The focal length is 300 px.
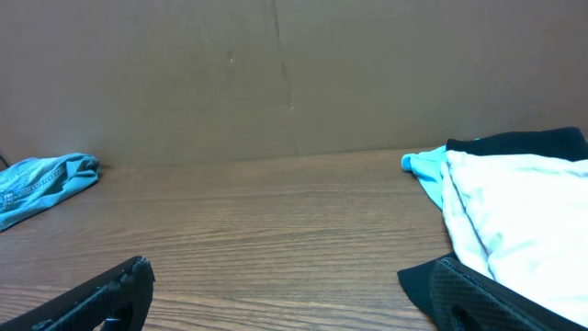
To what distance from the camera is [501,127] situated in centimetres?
55.9

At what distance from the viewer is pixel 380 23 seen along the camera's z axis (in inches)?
19.76

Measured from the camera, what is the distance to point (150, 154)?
28.47 inches

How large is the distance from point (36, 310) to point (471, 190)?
1.389ft

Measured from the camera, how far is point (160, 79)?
2.030 feet

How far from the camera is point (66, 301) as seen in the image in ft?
0.21

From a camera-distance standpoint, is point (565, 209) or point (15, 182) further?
point (15, 182)

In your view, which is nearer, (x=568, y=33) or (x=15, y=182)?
(x=568, y=33)

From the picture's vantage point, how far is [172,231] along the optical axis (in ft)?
1.53

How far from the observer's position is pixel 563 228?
27.7cm

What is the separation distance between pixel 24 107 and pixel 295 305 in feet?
2.69

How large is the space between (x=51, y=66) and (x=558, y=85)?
1.00 meters

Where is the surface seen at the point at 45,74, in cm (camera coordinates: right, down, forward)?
(-54.8, -20.1, 65.8)

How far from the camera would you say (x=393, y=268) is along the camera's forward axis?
0.33 meters

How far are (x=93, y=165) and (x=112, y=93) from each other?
18.0cm

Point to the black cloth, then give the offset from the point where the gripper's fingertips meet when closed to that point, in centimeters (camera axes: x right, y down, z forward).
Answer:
(418, 277), offset (13.2, 8.2, 21.3)

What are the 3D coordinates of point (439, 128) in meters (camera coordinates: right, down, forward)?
(0.289, -0.070, 0.578)

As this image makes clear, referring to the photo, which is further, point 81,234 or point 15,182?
point 15,182
